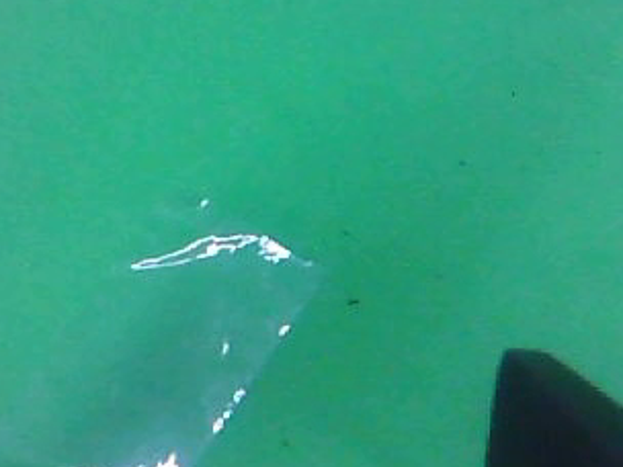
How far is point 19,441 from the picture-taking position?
1.043ft

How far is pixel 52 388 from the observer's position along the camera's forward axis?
0.320 meters

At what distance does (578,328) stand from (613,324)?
13 mm

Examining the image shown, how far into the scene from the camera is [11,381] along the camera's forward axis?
1.038ft

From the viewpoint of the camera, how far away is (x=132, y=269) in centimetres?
32.5

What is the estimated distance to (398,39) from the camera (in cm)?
34.7

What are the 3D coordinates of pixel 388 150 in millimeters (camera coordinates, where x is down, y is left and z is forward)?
(-28, -26, 348)

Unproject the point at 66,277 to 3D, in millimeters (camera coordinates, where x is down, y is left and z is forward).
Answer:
(14, 77, 320)

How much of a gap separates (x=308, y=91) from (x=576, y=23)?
0.327ft

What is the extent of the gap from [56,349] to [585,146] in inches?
7.58

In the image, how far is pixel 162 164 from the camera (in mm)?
327

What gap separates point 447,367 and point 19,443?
0.466ft

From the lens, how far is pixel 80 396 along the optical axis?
1.057ft

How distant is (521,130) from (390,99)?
0.157ft

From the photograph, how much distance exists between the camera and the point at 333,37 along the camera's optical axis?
13.42 inches

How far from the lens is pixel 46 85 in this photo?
31.5 cm

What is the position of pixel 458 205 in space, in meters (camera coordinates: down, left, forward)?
(-0.010, -0.049, 0.355)

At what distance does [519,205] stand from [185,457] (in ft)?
0.461
